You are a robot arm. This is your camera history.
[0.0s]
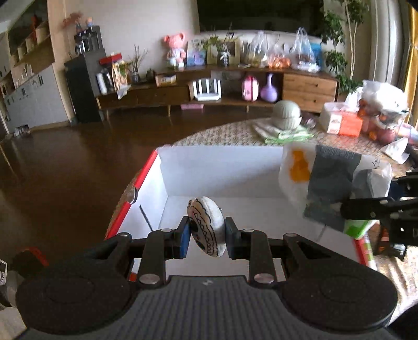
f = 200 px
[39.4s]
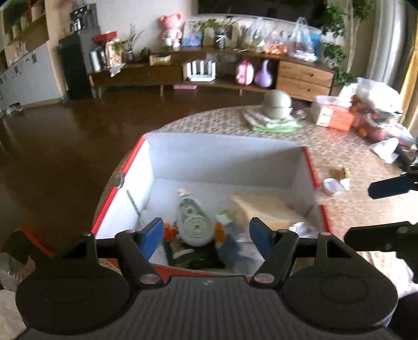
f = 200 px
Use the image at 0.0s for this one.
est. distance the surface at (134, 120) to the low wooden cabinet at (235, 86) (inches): 45
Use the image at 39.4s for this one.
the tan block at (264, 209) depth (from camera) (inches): 10
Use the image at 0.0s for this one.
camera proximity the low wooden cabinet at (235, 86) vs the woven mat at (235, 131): woven mat
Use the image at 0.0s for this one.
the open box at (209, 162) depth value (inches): 13
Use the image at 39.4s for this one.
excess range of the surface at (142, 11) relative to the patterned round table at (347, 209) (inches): 45
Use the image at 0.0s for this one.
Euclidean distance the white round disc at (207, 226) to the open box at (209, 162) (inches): 8
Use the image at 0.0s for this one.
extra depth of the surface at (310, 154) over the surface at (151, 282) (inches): 4
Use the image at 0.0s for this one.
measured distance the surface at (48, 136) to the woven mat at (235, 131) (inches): 118
